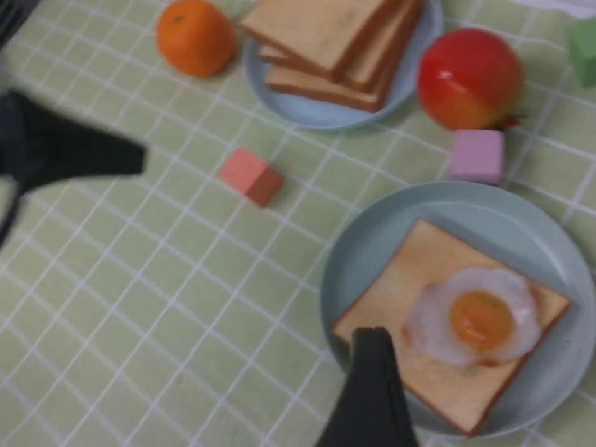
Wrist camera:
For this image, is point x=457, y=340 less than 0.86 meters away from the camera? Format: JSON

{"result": true}

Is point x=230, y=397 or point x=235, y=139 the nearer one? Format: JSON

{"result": "point x=230, y=397"}

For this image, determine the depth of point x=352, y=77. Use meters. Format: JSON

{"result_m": 0.475}

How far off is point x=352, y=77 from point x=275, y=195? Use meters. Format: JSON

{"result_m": 0.121}

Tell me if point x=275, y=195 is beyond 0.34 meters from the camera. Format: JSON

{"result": true}

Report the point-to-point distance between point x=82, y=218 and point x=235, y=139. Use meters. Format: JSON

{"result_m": 0.181}

